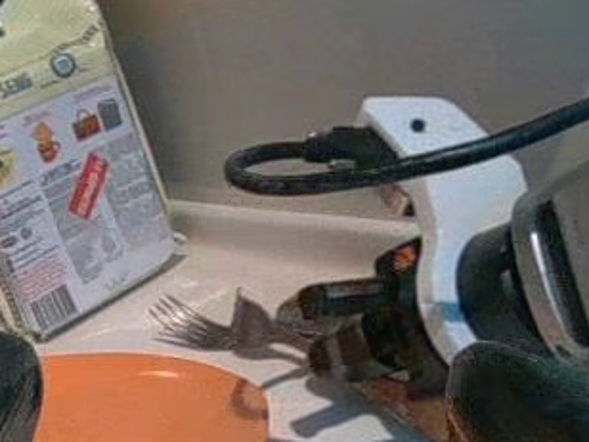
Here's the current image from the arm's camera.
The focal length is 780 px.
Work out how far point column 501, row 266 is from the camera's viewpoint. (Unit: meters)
0.250 m
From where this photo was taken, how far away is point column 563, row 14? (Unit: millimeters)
329 mm
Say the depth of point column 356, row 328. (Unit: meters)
0.299 m
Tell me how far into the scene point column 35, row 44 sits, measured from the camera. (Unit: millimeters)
498 mm
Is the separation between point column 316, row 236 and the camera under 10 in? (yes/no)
no
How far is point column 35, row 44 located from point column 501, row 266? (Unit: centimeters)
36.2 cm
